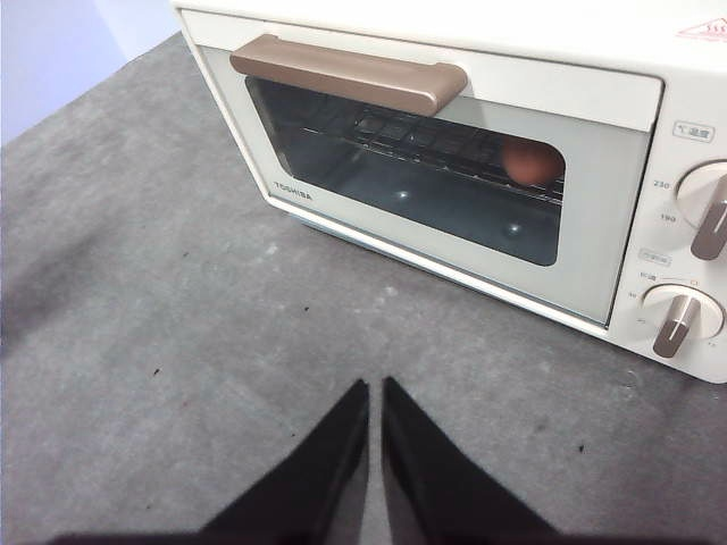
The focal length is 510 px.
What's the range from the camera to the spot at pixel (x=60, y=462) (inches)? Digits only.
14.0

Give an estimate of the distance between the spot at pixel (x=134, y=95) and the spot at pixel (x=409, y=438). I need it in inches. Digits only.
29.4

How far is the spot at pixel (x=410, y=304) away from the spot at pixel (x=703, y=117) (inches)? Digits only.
9.3

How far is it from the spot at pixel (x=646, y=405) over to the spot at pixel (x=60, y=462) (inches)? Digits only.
15.2

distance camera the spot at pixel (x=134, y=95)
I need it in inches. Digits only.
27.6

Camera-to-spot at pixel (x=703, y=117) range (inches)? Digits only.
7.2

